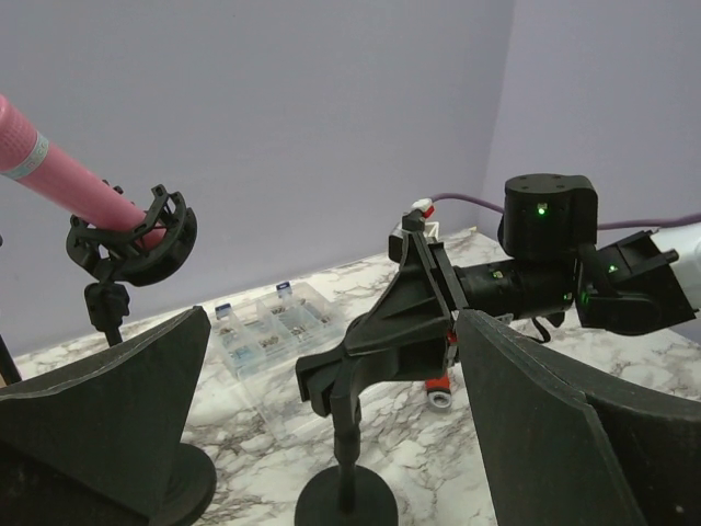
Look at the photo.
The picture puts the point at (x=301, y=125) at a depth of 0.762m.
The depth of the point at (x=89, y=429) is 0.081m.
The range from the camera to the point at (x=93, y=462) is 0.083m.
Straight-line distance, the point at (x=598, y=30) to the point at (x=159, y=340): 0.955m.
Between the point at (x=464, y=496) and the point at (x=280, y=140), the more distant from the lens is the point at (x=280, y=140).
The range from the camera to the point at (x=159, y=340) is 0.112m.
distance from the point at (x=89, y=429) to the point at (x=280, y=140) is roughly 0.723m
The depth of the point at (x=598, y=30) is 0.782m.
